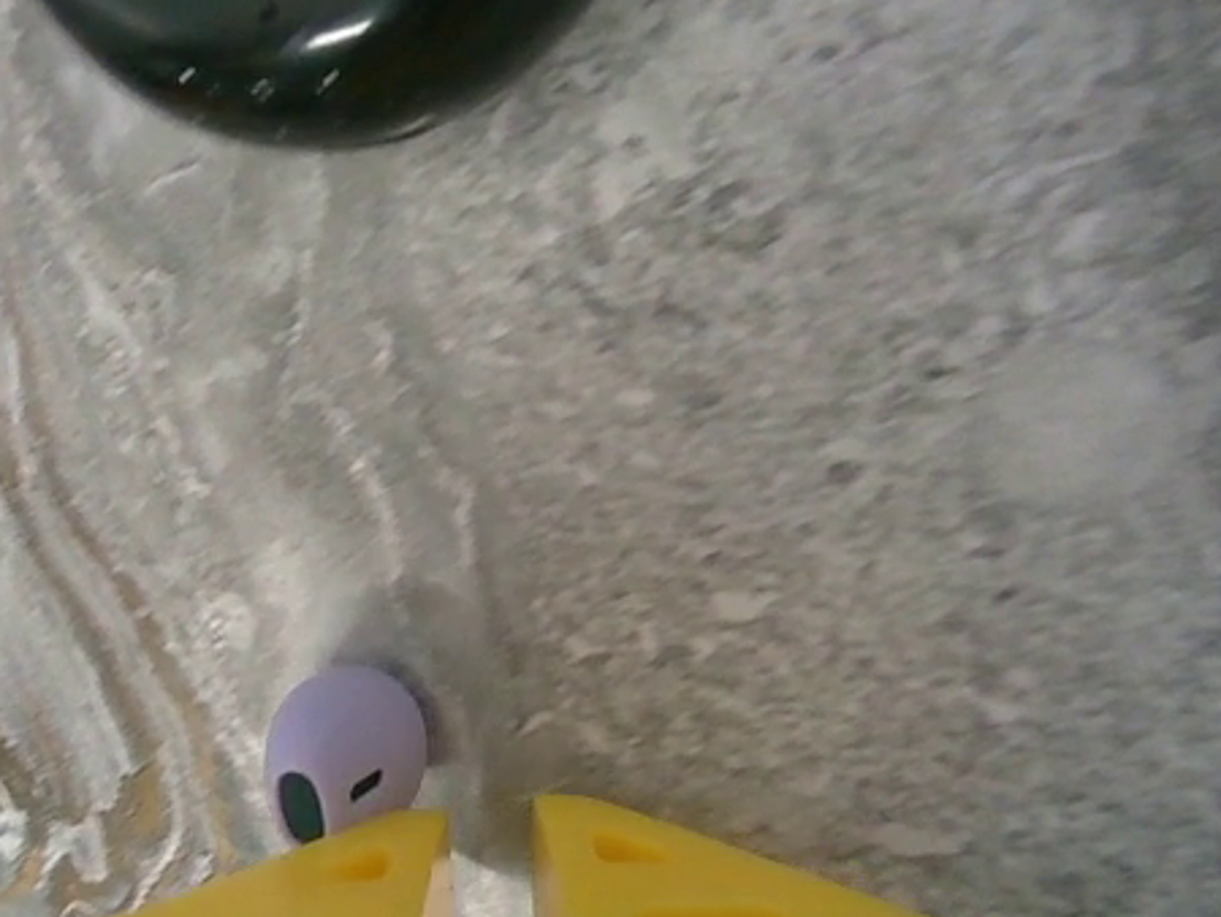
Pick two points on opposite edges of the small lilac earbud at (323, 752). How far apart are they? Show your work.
True size ≈ 1.5 cm
Edge pixels: (266, 773), (425, 717)
Size in pixels = √((425 - 266)² + (773 - 717)²) = 169 px
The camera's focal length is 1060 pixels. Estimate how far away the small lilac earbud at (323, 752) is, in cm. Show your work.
Depth = focal length · true size / size in pixels = 1060 · 1.5 / 169 = 9.4 cm
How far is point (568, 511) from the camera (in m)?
0.086
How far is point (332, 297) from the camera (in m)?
0.089
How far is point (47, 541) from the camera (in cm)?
10.8
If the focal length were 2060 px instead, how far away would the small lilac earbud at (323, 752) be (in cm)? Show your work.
Depth = focal length · true size / size in pixels = 2060 · 1.5 / 169 = 18.3 cm
